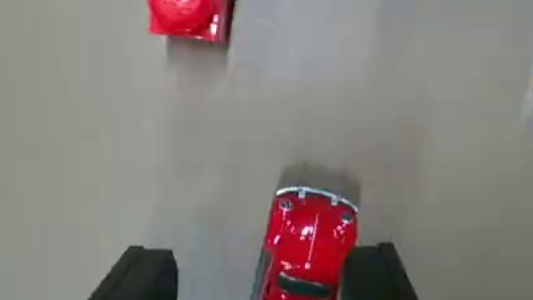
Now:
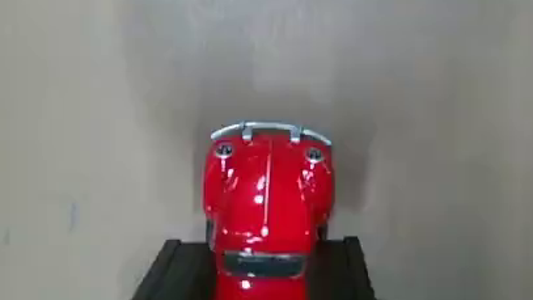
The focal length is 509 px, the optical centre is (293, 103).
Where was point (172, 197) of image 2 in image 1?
[222, 293]
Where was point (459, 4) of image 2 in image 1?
[440, 193]
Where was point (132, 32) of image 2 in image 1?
[215, 177]
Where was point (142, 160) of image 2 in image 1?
[205, 265]
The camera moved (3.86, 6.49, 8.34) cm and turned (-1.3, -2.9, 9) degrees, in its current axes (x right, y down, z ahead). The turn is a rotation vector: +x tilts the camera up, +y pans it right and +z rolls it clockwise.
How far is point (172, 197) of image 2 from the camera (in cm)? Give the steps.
Same point in image 1: (222, 293)
Lens distortion: small
With the camera's turn undone = (222, 293) rotated by (1.3, 2.9, -9) degrees = (278, 286)
Shift in x = 278 − 172 = 106 px
Pixels from centre = 278 − 293 = -15 px
Depth = (focal length × move right − pixels from centre × move ahead) ÷ shift = (509 × 3.86 − (-15) × 8.34) ÷ 106 = (1964.74 − (-125.1)) ÷ 106 = 2089.84 ÷ 106 = 19.7 cm
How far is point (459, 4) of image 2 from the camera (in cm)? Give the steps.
Same point in image 1: (440, 193)
Lens distortion: small
With the camera's turn undone = (440, 193) rotated by (1.3, 2.9, -9) degrees = (479, 156)
Shift in y = 156 − 4 = 152 px
Pixels from centre = 156 − 103 = 53 px
Depth = (focal length × move down − pixels from centre × move ahead) ÷ shift = (509 × 6.49 − 53 × 8.34) ÷ 152 = (3303.41 − 442.02) ÷ 152 = 2861.39 ÷ 152 = 18.8 cm
